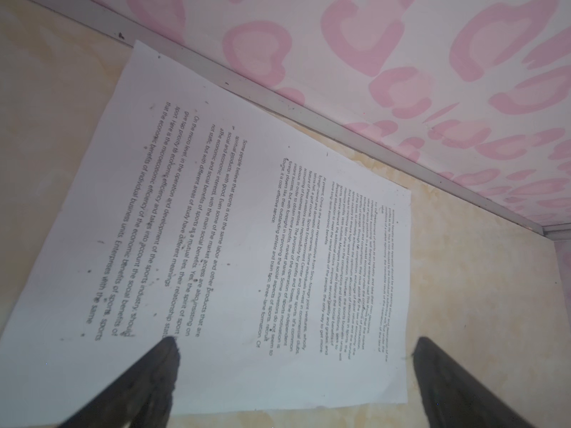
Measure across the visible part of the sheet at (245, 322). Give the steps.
Physical size: about 33.6 cm
Edge pixels: (49, 233), (406, 395)
Size in the image = sqrt((406 - 49)^2 + (395 - 233)^2) = 392 px
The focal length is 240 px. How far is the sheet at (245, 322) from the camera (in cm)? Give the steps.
Depth = focal length * physical size / size in the image = 240 * 33.6 / 392 = 20.6 cm
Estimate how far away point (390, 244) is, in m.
0.292
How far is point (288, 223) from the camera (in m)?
0.223
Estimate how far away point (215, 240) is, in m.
0.186
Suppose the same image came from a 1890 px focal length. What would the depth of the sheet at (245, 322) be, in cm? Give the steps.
Depth = focal length * physical size / size in the image = 1890 * 33.6 / 392 = 162.0 cm
